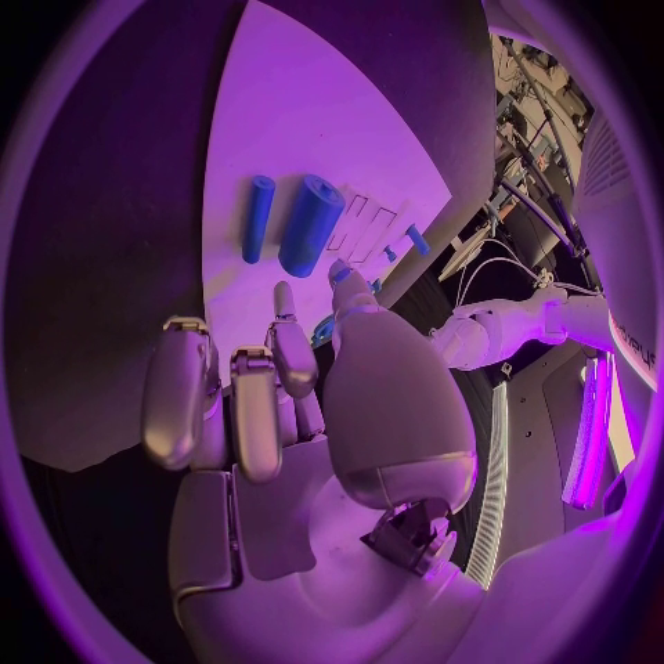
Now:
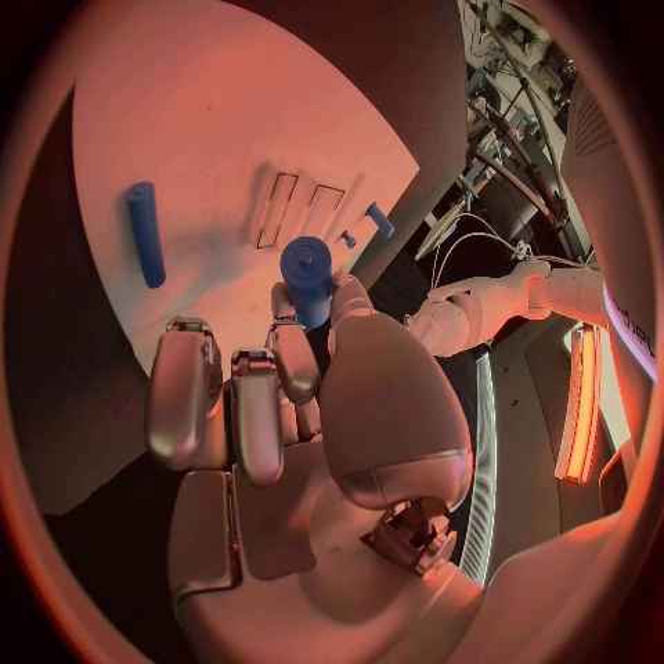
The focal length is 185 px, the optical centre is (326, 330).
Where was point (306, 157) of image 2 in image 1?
[372, 183]
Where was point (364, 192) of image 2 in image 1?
[407, 215]
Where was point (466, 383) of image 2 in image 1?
[481, 409]
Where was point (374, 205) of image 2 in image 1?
[413, 226]
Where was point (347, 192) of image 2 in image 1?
[398, 215]
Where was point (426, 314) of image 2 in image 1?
[451, 328]
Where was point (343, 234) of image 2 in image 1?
[386, 248]
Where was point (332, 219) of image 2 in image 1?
[380, 234]
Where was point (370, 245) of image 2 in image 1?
[403, 261]
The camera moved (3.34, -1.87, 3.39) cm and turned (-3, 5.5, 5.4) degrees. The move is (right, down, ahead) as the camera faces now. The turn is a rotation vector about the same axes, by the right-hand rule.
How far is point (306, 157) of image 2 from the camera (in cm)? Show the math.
In image 1: (372, 183)
Lens distortion: too large to triangulate
Depth by eye ≈ 11.7 cm
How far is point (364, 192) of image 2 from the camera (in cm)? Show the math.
In image 1: (407, 215)
Lens distortion: too large to triangulate
Depth by eye ≈ 20.3 cm
